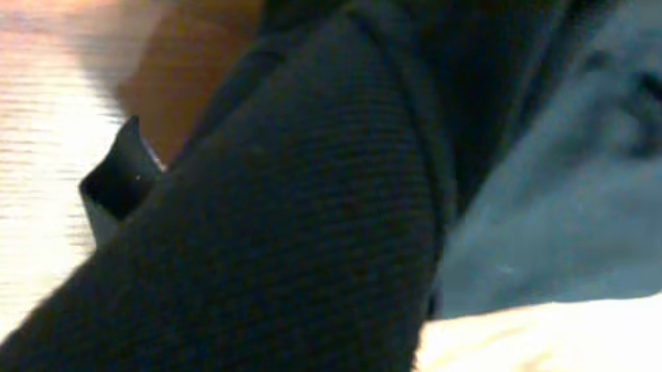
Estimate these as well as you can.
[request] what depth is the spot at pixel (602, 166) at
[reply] Maybe 22.3 cm.
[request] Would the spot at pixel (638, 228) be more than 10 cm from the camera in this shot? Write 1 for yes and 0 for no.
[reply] 1
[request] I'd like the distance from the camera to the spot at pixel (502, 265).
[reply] The camera is 23.3 cm from the spot at pixel (502, 265).
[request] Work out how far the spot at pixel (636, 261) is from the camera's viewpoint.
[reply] 26.0 cm from the camera.
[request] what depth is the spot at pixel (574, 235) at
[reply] I'd say 23.8 cm.
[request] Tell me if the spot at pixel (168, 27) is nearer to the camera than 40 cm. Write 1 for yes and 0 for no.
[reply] 1
